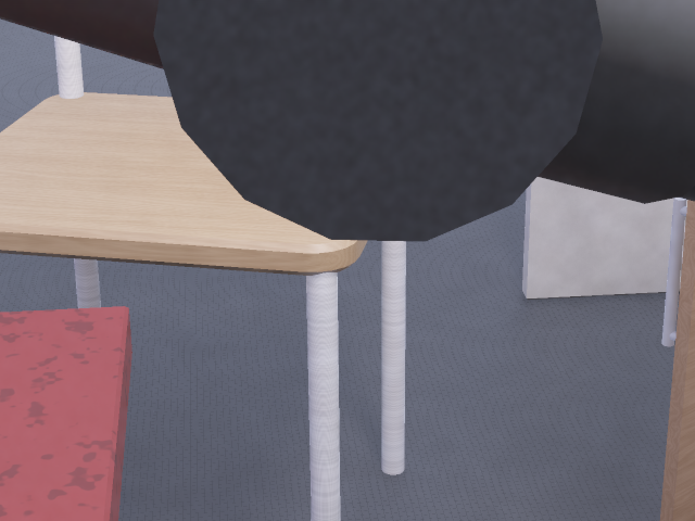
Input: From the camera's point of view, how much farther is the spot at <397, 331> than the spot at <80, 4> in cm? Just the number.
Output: 144.7
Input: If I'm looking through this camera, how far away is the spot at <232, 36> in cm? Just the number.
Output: 25.6
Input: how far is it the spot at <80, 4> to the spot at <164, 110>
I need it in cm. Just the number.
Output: 138.4
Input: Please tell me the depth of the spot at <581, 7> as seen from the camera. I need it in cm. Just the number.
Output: 24.8
